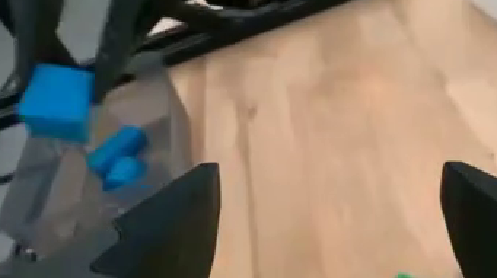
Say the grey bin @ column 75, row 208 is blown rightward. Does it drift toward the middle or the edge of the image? the middle
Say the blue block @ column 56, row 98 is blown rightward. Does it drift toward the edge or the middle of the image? the middle
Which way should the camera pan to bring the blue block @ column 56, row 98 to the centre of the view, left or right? left
